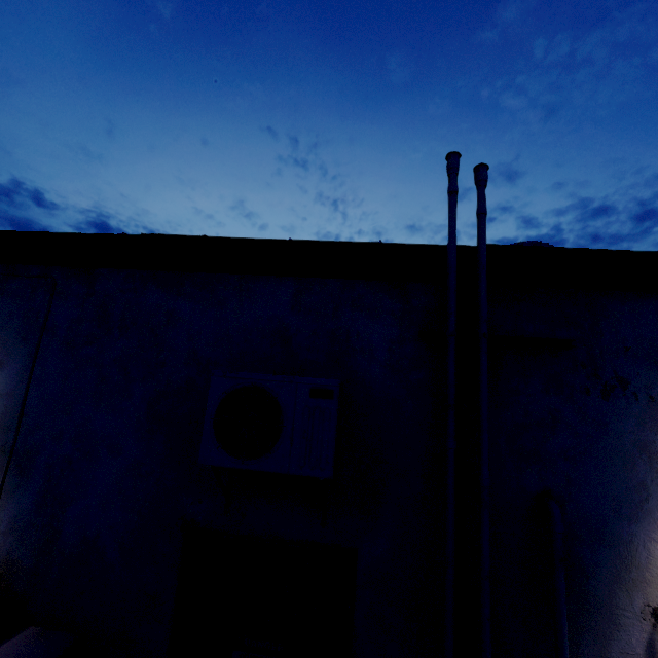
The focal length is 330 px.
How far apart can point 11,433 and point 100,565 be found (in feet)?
3.92

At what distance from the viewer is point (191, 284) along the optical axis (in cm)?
257

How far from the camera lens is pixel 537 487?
2057 mm

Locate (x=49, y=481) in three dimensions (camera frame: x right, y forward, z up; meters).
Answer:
(-2.01, 2.37, -1.10)

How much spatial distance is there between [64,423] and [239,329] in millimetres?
1468

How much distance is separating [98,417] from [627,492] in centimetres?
356

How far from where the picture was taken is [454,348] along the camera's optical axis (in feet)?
7.09

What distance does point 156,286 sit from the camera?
2.60 meters

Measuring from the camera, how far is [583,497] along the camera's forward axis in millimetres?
2023

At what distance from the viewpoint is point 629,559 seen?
6.35ft

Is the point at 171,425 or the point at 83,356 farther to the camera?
the point at 83,356

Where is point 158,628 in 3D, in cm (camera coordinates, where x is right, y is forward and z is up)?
(-109, 210, -191)

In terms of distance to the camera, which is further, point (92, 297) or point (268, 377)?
point (92, 297)

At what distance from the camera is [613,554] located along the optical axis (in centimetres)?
195

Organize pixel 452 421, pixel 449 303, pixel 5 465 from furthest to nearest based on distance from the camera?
pixel 5 465 > pixel 449 303 > pixel 452 421

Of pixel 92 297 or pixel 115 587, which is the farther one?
pixel 92 297

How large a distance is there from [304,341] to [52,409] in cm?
197

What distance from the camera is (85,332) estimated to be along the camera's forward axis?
2.58m

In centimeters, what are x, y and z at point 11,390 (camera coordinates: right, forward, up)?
(-245, 254, -47)

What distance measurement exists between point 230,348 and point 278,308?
0.45 m

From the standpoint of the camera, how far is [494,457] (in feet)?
6.95

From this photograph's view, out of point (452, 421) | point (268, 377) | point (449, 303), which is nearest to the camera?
point (268, 377)

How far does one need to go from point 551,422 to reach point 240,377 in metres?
2.00
